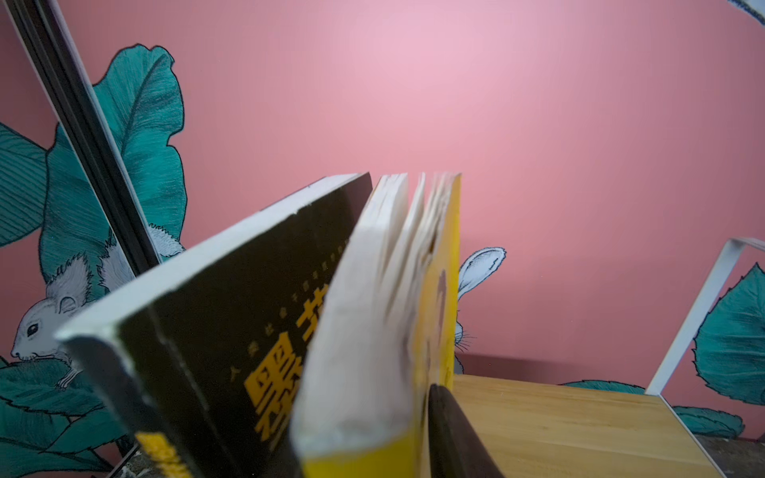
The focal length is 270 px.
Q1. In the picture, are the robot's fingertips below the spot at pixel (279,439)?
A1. no

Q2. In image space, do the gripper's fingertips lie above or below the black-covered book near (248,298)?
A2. below

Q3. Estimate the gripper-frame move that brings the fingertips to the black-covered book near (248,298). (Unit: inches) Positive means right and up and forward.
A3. -1.5, 1.5, 0.1

